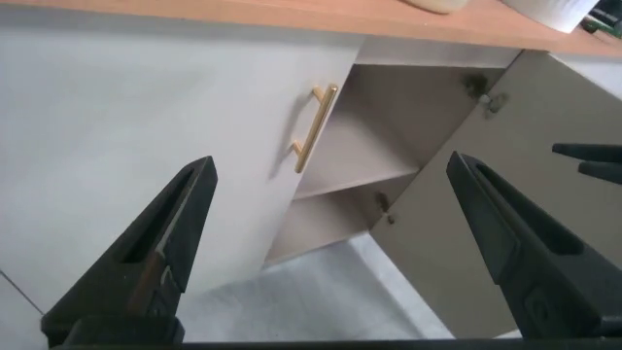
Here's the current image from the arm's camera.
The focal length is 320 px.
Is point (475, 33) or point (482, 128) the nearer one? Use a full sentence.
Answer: Comparing how far point (475, 33) and point (482, 128) are from the camera, the nearer is point (475, 33).
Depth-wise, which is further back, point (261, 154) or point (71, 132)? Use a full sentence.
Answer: For point (261, 154) versus point (71, 132), the deeper object is point (261, 154).
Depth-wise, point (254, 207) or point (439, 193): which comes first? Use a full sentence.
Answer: Of point (254, 207) and point (439, 193), the lower depth value goes to point (254, 207).
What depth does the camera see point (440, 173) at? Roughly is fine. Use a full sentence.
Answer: Along the camera's viewing axis, point (440, 173) is 74cm out.
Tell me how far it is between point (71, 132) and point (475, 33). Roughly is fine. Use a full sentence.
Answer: distance from point (71, 132) to point (475, 33) is roughly 43cm
